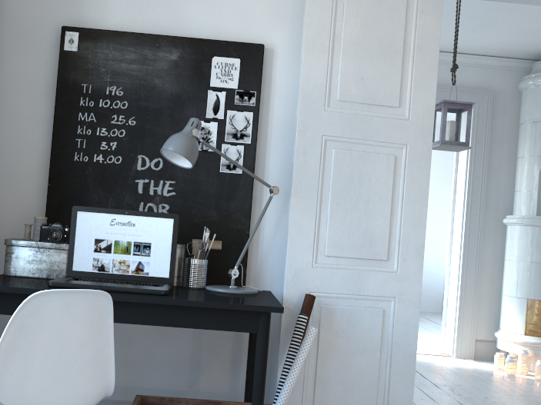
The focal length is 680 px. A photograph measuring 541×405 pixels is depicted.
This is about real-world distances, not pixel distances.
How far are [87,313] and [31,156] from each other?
1.47m

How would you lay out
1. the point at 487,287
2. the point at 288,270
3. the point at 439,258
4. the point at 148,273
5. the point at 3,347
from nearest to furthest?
1. the point at 3,347
2. the point at 148,273
3. the point at 288,270
4. the point at 487,287
5. the point at 439,258

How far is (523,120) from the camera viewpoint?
20.4ft

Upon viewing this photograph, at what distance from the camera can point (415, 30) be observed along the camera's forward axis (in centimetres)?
325

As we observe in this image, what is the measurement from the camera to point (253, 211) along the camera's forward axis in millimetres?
3255

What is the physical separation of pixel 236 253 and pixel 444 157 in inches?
312

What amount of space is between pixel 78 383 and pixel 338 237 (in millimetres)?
1501

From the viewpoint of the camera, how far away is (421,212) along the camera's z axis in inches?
127

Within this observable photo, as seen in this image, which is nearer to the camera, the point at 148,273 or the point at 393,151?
the point at 148,273

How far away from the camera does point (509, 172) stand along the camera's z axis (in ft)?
21.3

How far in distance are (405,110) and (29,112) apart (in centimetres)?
177

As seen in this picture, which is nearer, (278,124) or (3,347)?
(3,347)

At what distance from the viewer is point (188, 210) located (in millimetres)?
3172

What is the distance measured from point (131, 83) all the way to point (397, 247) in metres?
1.46

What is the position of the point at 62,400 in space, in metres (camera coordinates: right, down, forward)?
(-0.60, 0.58, 1.95)

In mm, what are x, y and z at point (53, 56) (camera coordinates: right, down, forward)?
(-1026, -691, 3209)

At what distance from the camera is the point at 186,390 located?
320 cm

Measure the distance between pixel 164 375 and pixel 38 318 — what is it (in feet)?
4.65

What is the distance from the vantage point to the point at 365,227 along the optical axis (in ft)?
10.4

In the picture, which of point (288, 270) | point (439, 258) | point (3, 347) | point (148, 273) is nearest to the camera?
point (3, 347)

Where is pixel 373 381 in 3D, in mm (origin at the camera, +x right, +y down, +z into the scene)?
(477, 831, 3161)

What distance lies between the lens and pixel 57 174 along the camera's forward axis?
3132mm
